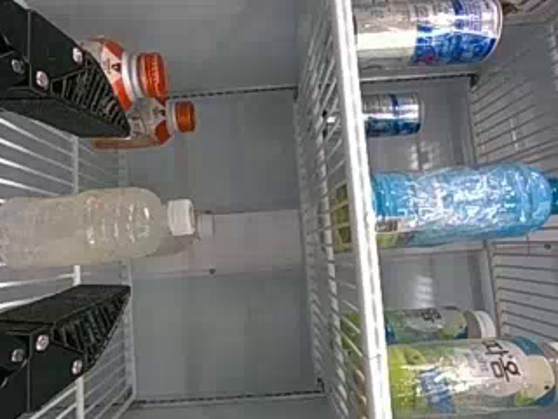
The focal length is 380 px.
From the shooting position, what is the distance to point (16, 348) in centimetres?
10.3

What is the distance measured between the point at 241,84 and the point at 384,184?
34.7cm

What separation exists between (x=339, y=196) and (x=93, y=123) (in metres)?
0.219

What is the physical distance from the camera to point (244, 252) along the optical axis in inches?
23.14

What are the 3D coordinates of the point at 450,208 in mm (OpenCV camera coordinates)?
(135, -1, 307)

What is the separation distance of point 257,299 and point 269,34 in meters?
0.375

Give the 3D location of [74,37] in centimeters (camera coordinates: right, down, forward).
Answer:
(-23.2, -19.4, 41.1)

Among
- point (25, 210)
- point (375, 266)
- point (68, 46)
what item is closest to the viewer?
point (68, 46)

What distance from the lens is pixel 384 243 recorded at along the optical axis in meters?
0.317

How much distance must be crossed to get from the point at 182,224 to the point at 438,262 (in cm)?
45.8

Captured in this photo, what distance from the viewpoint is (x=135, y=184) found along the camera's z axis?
596 millimetres

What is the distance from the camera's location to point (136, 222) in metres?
0.294

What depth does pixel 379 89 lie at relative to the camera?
1.991 ft

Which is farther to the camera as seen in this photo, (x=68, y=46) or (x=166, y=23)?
(x=166, y=23)

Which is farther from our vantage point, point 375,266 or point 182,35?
point 182,35

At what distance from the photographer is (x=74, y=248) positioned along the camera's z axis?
0.291 meters

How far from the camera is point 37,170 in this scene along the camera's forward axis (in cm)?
37.6

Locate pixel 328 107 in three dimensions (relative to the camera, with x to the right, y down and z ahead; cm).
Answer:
(4.5, -9.4, 35.0)

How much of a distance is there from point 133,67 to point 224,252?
0.332 meters

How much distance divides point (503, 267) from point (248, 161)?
1.370ft

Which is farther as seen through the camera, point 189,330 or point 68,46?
point 189,330

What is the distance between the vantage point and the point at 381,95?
0.470m

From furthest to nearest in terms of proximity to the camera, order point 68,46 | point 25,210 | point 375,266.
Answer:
point 25,210 > point 375,266 > point 68,46
